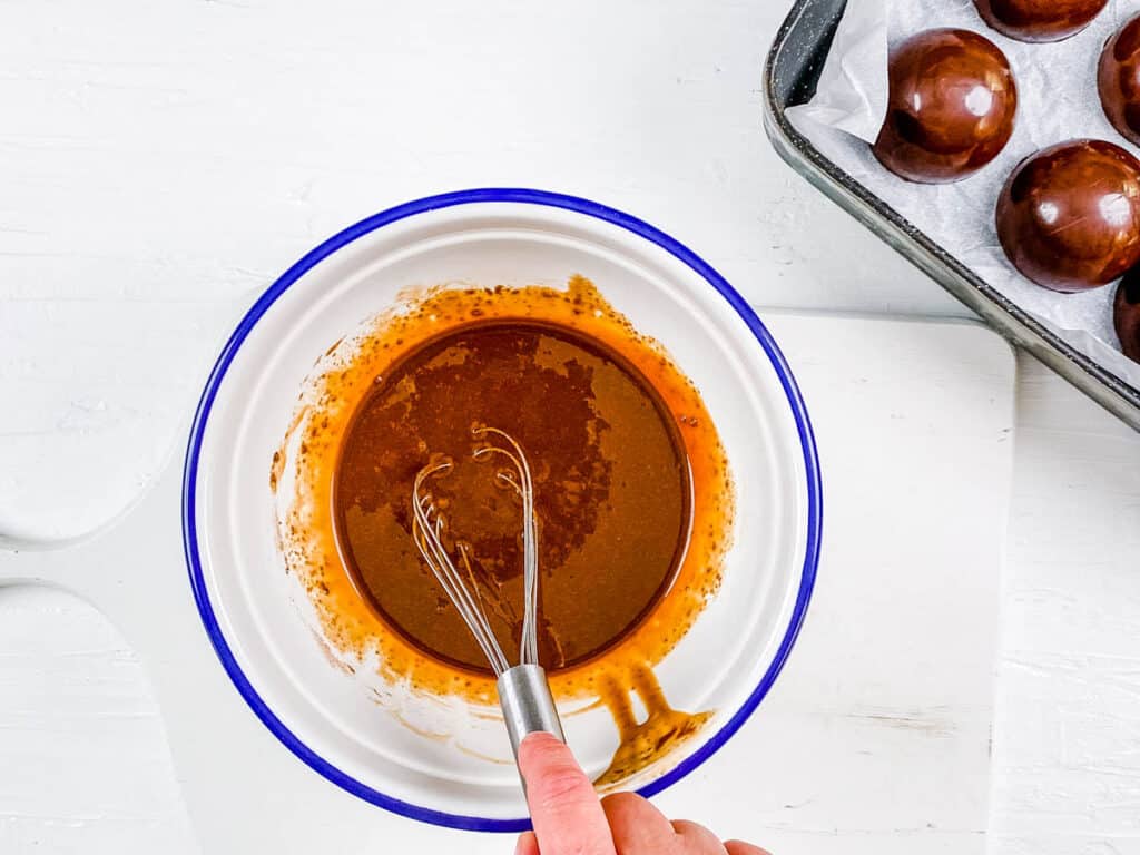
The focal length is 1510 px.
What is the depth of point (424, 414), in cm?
54.8
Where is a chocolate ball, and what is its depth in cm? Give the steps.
Pixel: (946, 106)
Opposite edges: (915, 180), (976, 33)
Apparent size = √((976 − 915)² + (180 − 33)²) = 159 px
Real size ≈ 5.7 cm
Distance = focal length × real size / apparent size = 1510 × 5.7 / 159 = 54.1 cm
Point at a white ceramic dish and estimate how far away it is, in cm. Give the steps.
Pixel: (493, 257)
Opposite edges: (202, 605), (790, 376)
Apparent size = √((790 − 202)² + (605 − 376)²) = 631 px
Real size ≈ 21.5 cm
Distance = focal length × real size / apparent size = 1510 × 21.5 / 631 = 51.5 cm
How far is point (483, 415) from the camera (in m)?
0.544
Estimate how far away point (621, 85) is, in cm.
57.0
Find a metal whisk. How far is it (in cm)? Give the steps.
Pixel: (469, 601)
Opposite edges: (473, 430), (517, 756)
Apparent size = √((517 − 473)² + (756 − 430)²) = 329 px
Real size ≈ 11.6 cm
Distance = focal length × real size / apparent size = 1510 × 11.6 / 329 = 53.2 cm
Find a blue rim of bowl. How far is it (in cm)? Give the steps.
Pixel: (351, 237)
Opposite edges: (192, 583), (798, 387)
Apparent size = √((798 − 192)² + (583 − 387)²) = 637 px
Real size ≈ 21.3 cm
Distance = focal length × real size / apparent size = 1510 × 21.3 / 637 = 50.5 cm
